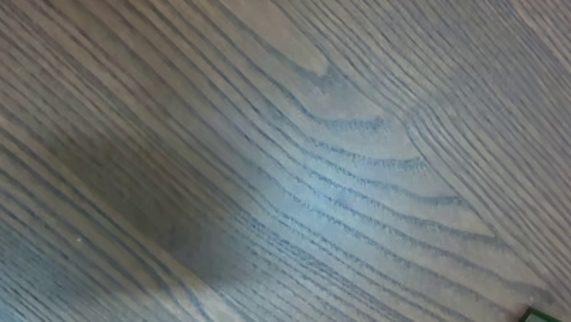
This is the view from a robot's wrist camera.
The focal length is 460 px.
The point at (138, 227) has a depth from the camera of 8.6 inches.
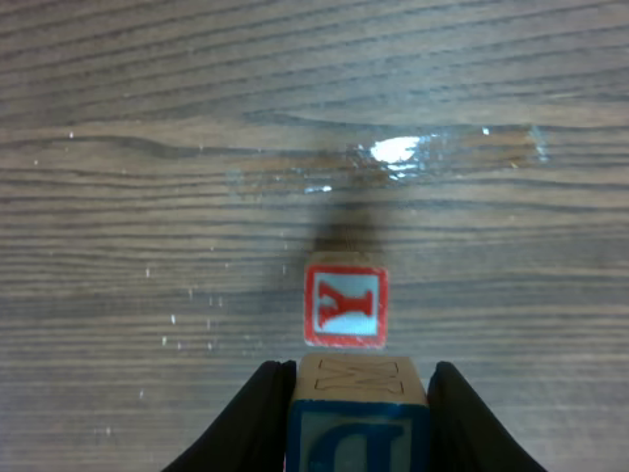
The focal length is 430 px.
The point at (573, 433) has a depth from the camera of 7.0 inches.
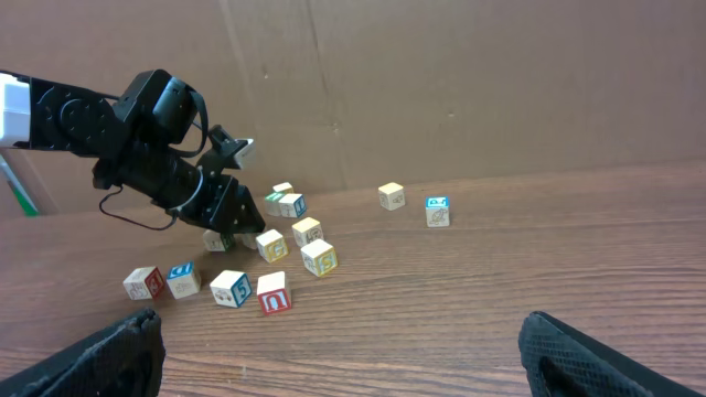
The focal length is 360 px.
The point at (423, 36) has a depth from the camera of 20.7 inches.
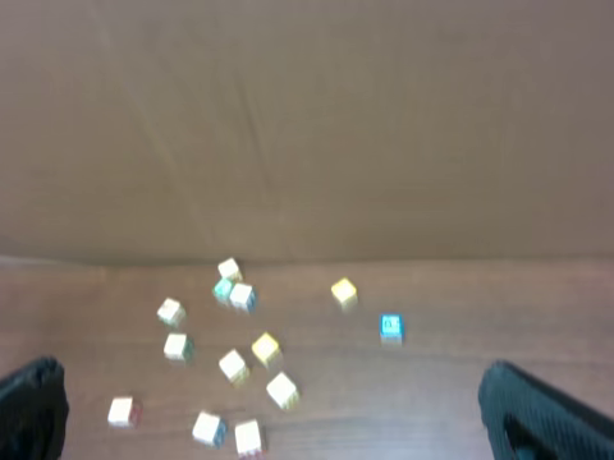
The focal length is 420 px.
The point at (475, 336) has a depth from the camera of 23.2 inches.
